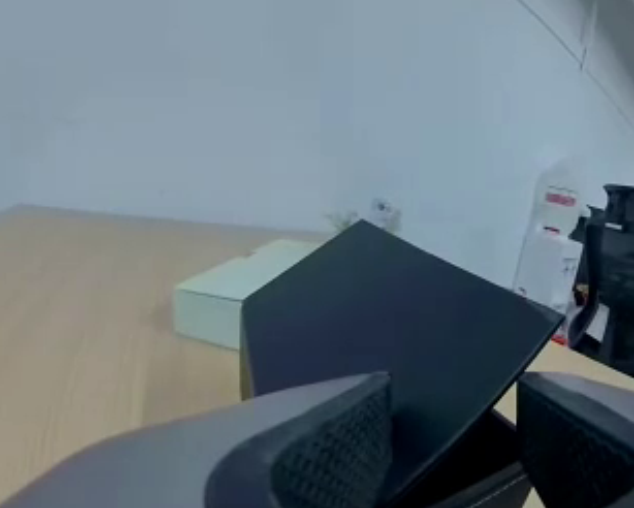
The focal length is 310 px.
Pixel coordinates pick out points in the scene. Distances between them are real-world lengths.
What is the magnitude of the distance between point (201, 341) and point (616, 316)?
4.397 ft

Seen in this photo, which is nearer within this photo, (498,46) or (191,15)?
(191,15)

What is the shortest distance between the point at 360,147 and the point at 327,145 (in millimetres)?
126

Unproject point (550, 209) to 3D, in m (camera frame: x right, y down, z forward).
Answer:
(1.324, -0.245, 1.446)

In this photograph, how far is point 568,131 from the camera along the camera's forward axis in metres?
1.459

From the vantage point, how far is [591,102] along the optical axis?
4.795ft

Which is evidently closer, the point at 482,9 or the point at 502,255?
the point at 482,9

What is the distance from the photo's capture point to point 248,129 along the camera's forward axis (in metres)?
0.976

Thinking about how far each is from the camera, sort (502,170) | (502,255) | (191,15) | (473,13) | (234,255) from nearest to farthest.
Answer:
(234,255), (191,15), (473,13), (502,170), (502,255)

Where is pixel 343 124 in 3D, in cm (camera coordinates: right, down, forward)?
(7.3, -44.6, 105.7)

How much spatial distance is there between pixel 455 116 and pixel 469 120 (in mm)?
92

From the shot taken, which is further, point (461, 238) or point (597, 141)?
point (597, 141)

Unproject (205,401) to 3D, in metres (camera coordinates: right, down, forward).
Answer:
(-0.104, 0.128, 0.286)

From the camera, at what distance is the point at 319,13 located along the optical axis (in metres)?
0.905

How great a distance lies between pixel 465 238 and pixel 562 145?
1.019 m

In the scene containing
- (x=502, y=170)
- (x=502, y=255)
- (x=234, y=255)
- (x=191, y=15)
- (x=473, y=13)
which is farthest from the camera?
(x=502, y=255)

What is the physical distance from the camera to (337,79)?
1001 mm

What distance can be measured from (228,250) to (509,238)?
148.7cm

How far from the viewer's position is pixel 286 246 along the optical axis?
60.1 cm

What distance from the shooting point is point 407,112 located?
43.79 inches

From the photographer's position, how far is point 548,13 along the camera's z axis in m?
1.140

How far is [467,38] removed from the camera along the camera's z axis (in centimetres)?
107.3

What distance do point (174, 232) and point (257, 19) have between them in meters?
0.660
